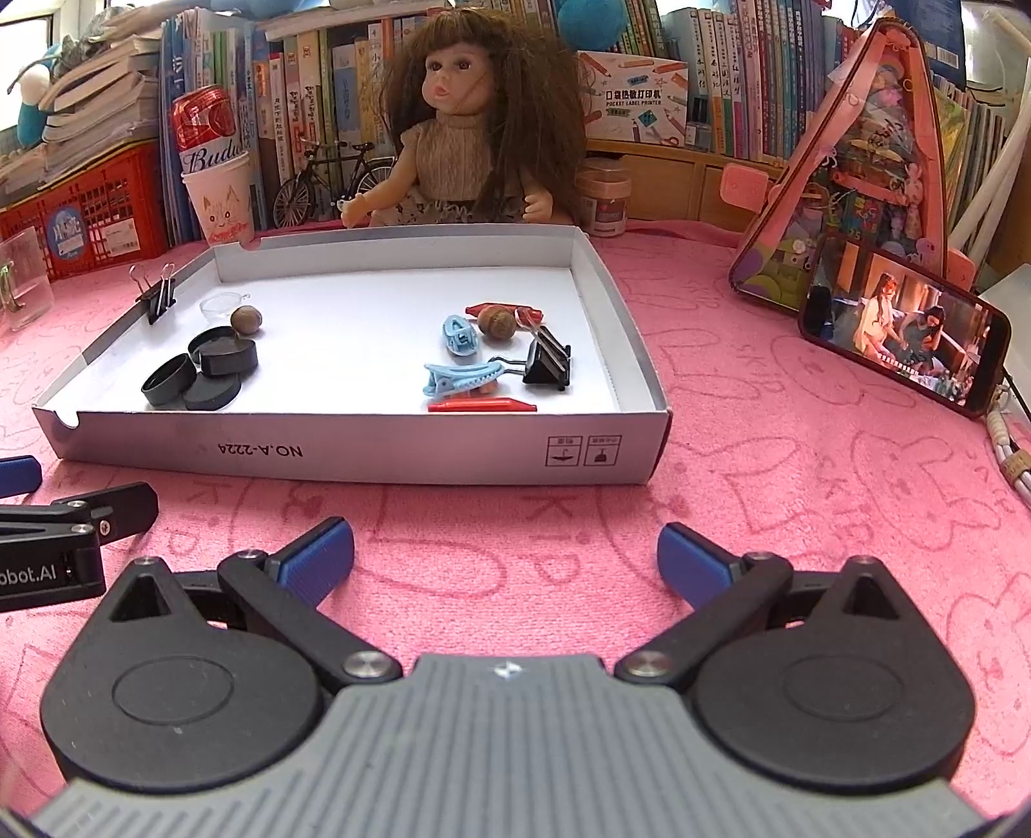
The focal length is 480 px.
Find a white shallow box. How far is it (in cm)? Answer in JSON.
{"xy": [356, 307], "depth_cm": 30.0}
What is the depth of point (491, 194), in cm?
38.1
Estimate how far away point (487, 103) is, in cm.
34.0
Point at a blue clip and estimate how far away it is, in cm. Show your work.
Pixel: (445, 380)
Edge pixels: (429, 380), (497, 377)
Apparent size = √((497 - 429)² + (380 - 377)²) = 68 px
Actual size ≈ 3.2 cm
Depth = focal length × actual size / apparent size = 480 × 3.2 / 68 = 22.6 cm
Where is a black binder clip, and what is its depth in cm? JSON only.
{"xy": [159, 298], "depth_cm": 26.2}
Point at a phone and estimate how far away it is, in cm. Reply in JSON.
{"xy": [871, 307], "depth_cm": 25.4}
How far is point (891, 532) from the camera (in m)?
0.156
